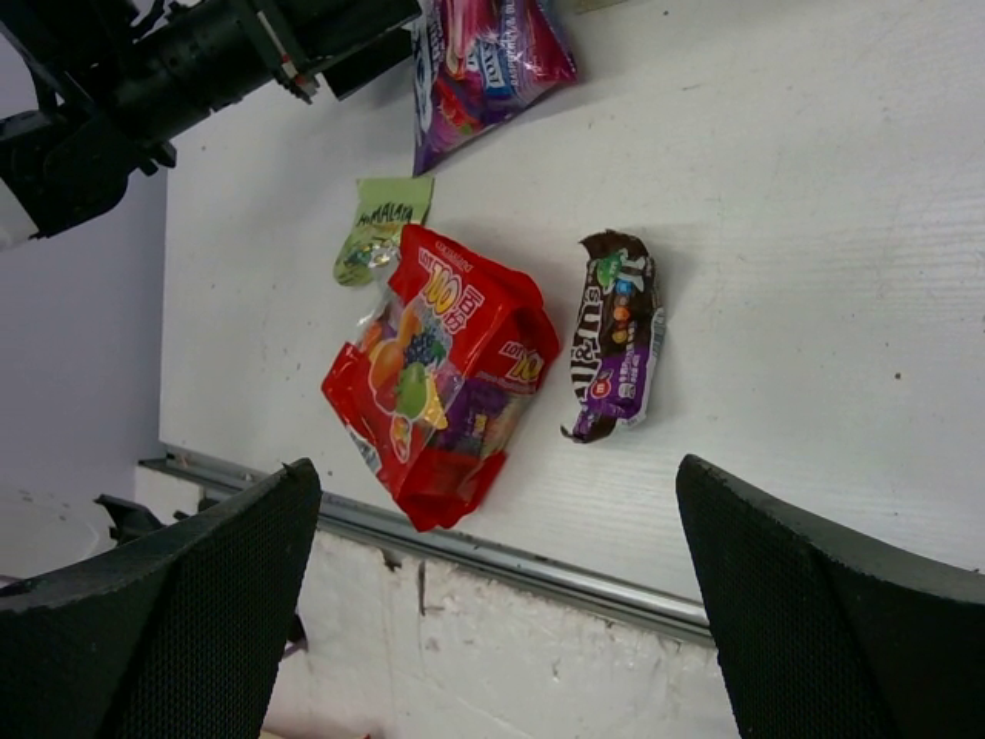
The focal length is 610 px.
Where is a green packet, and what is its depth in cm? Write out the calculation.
Position in the image: (391, 200)
Endpoints: (368, 282), (398, 178)
Size in pixels = √((398 - 368)² + (282 - 178)²) = 108 px
Real size ≈ 8.5 cm
Depth = focal length × real size / size in pixels = 610 × 8.5 / 108 = 48.0 cm
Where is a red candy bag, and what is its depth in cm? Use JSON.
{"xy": [436, 384], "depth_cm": 35.8}
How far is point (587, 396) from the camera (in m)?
0.33
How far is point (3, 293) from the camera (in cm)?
68.6
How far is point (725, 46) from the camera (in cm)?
31.1
